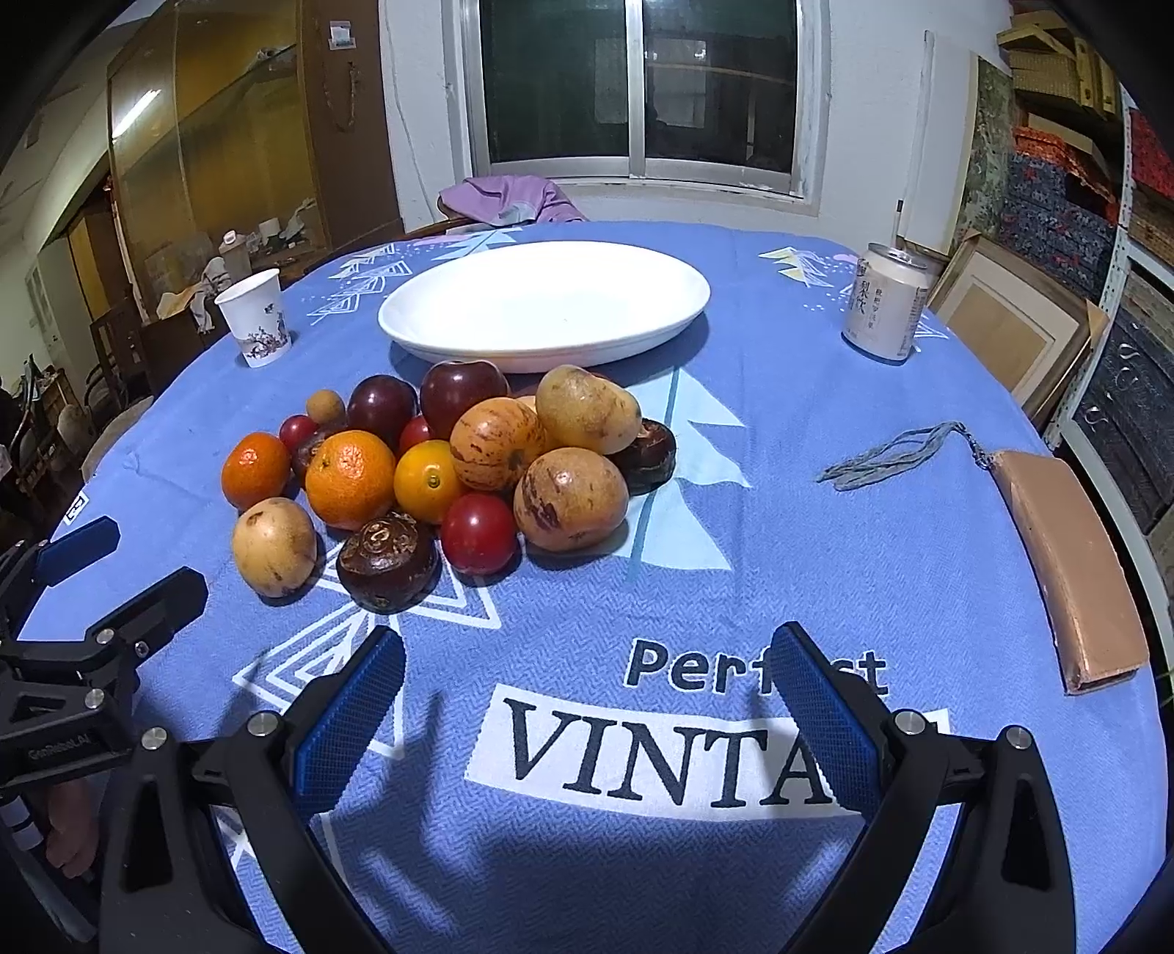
deeper of the white oval plate and the drink can: The white oval plate
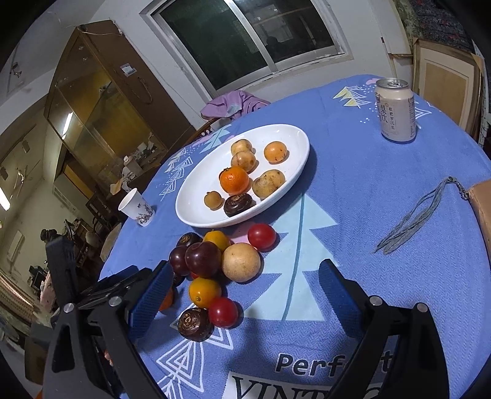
deeper of the drink can and the plate: The plate
